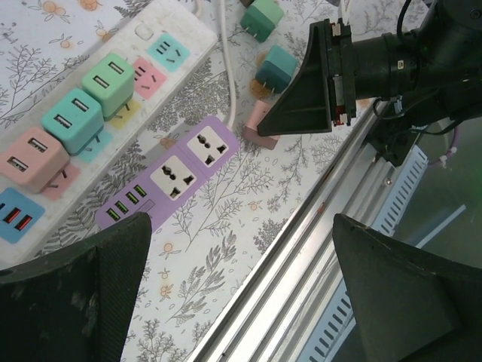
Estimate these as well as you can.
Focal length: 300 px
Q: If the two were slid sideways, each keeping its distance from the camera, until they overlapped in the picture, which of the pink plug at 31,160 or the loose green plug at 261,17 would be on top?
A: The pink plug.
Q: A caption banner slides in from one edge of the photo. From which edge, top or bottom, must it come to cover the purple strip before the loose green plug at 261,17?
A: Bottom.
Q: Would sliding the loose green plug at 261,17 a little leftward in the image bring it nearer to the pink plug at 31,160?
A: Yes.
Q: If a robot told to pick up whichever of the pink plug at 31,160 or the purple strip is on the right grabbed the wrong one, which did it grab?
A: The pink plug.
Q: If the purple strip were shoved straight away from the loose green plug at 261,17, which way would it slide in the camera's view, right or left?
A: Left.
